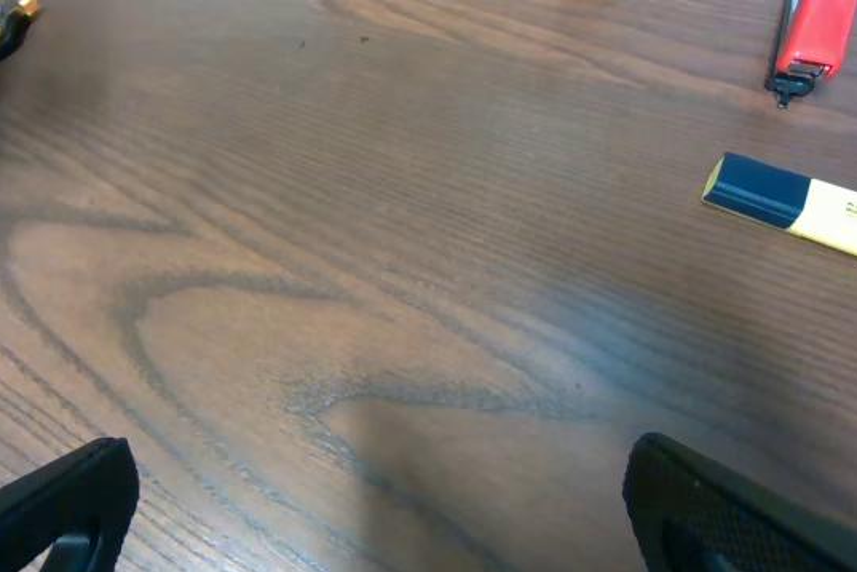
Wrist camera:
Input: Estimate how much forward motion is left before the fingertips come level with the marker at (793, 202).
A. 132 mm B. 483 mm C. 69 mm D. 252 mm
Output: A
Input: Is the marker at (793, 202) sitting left or right of the fingertips?
A. left B. right
Output: B
